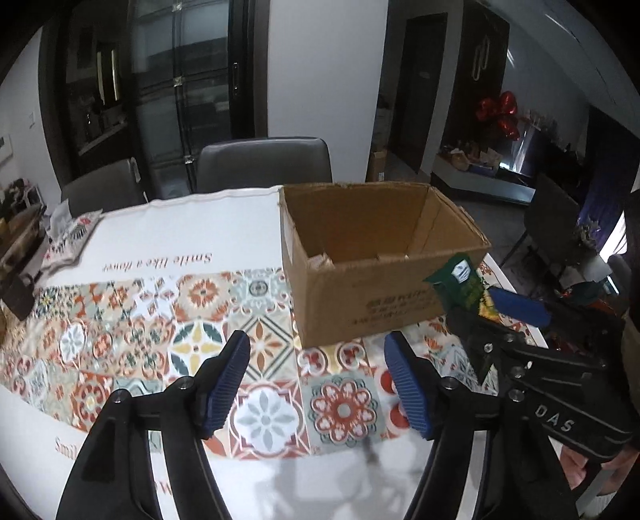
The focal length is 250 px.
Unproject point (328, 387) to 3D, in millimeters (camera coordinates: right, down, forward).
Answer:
(14, 142, 280)

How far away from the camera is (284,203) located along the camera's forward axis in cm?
26.7

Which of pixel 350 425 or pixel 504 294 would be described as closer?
pixel 504 294

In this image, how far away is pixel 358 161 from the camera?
1388 millimetres

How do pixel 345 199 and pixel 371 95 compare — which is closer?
pixel 345 199

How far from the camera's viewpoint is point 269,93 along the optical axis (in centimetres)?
100.6

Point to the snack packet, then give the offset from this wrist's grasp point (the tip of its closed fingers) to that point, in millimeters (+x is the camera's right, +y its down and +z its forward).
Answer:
[460,280], offset (94, -29, 10)

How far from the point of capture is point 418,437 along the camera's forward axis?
0.232m

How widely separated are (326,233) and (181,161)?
55.86 inches

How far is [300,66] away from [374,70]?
0.396m

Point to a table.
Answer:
(192,240)

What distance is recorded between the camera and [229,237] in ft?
1.530

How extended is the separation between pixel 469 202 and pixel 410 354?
2841 mm

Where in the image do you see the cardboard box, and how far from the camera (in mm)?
(360, 304), 254 mm

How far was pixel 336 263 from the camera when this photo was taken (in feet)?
1.357

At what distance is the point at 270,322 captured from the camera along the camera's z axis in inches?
13.40

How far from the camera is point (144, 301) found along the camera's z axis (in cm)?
34.4

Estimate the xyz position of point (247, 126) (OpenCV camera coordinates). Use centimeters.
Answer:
(-39.6, -82.6, 118.1)

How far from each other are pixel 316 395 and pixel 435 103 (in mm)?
2919
